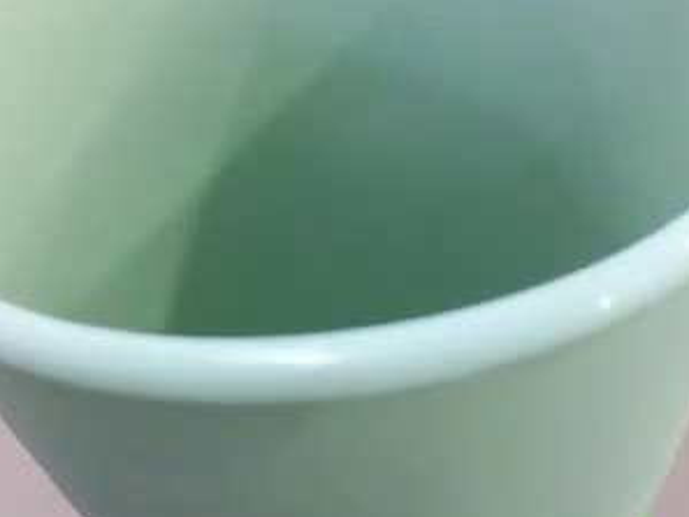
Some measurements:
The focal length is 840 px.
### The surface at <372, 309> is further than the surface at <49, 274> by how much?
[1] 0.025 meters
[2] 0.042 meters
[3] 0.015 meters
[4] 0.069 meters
2

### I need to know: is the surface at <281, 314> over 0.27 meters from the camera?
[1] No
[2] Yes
1

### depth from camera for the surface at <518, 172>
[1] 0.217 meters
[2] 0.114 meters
2

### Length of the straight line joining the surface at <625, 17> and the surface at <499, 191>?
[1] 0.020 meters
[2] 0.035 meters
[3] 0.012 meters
2

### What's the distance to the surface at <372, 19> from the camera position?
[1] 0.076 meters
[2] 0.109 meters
2

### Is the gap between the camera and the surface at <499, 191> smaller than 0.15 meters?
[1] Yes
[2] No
1

